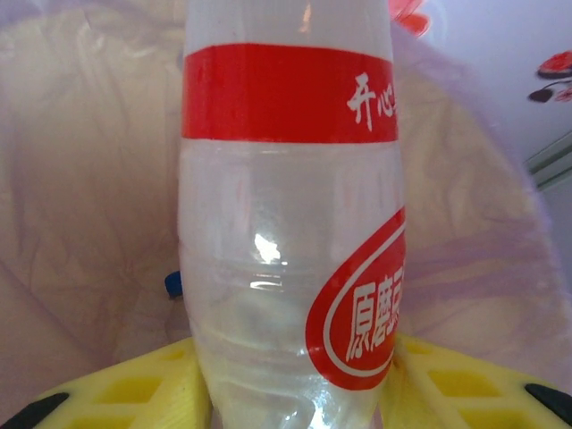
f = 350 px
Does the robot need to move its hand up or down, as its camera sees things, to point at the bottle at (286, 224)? Up, in the camera frame.
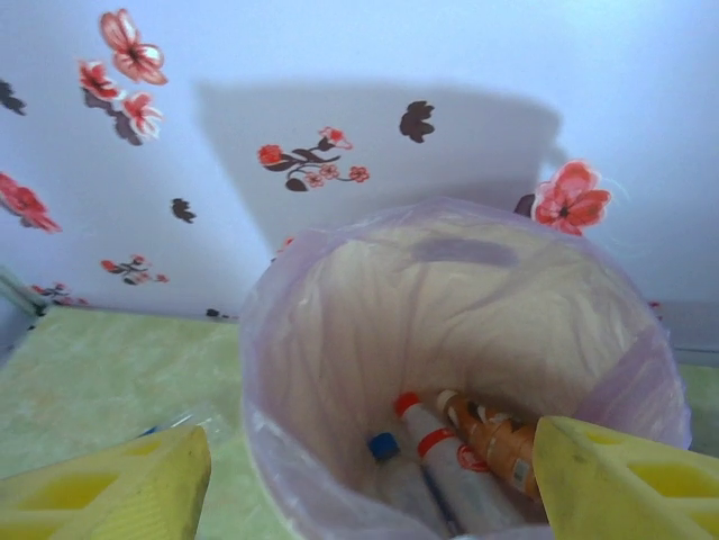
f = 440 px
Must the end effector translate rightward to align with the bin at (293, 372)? No
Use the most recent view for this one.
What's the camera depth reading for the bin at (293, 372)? That's 0.346 m.
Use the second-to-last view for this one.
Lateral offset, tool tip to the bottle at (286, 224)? 0.002 m left or so.
